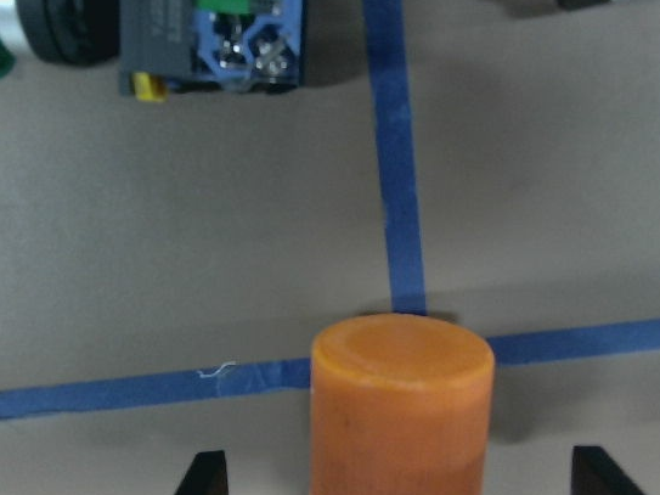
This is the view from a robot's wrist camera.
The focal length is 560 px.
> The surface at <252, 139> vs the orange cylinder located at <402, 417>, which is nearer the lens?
the orange cylinder located at <402, 417>
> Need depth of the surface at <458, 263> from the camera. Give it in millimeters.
166 millimeters
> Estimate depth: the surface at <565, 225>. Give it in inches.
6.5 inches
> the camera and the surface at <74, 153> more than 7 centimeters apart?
yes
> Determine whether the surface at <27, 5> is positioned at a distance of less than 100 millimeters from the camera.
no
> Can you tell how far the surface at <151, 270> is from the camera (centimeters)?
17.0 centimeters
